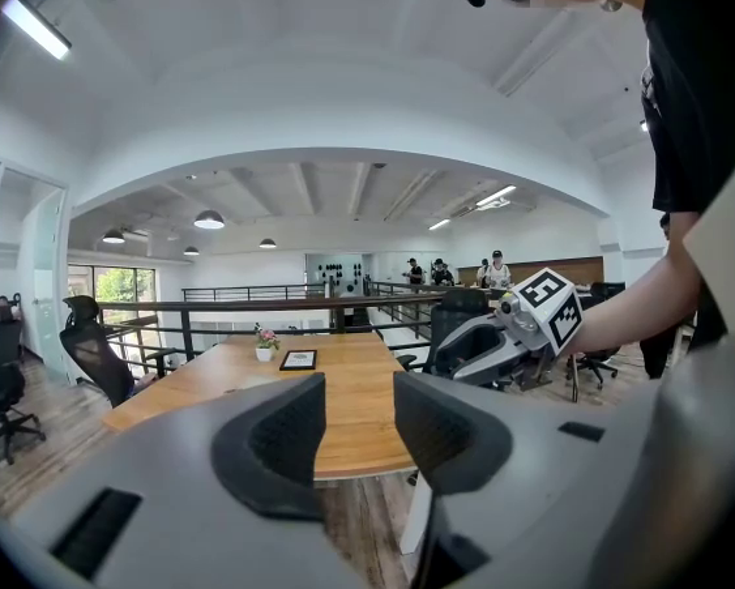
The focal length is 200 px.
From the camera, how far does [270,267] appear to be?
19.206ft

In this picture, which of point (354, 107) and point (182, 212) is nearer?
point (354, 107)

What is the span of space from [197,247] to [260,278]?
263.0cm

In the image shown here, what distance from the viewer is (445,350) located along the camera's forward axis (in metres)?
0.28

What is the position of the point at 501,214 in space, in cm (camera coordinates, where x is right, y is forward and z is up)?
(387.3, 477.3, 220.8)

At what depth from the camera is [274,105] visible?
1113 mm

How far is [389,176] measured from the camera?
13.700ft

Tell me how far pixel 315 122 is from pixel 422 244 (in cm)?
549.2

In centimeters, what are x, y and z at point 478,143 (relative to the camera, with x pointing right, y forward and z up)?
(109.5, 145.3, 143.8)

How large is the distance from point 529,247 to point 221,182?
7.66 metres

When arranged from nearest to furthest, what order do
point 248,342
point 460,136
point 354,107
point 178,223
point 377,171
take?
point 248,342
point 354,107
point 460,136
point 377,171
point 178,223

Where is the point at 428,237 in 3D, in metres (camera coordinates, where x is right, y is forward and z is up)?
(2.049, 6.224, 1.888)

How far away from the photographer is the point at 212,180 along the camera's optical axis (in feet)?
10.71

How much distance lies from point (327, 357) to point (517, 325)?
33.24 inches

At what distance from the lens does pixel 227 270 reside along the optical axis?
563.6 centimetres

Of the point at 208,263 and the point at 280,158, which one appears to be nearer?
the point at 280,158

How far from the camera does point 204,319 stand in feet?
18.32

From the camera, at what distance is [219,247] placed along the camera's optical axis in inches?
214.79

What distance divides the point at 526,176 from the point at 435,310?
1.83m

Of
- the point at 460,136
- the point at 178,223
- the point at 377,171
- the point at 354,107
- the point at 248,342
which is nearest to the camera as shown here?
the point at 248,342

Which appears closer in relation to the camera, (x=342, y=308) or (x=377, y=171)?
(x=342, y=308)

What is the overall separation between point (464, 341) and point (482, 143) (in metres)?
2.18

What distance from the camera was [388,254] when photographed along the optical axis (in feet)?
20.64
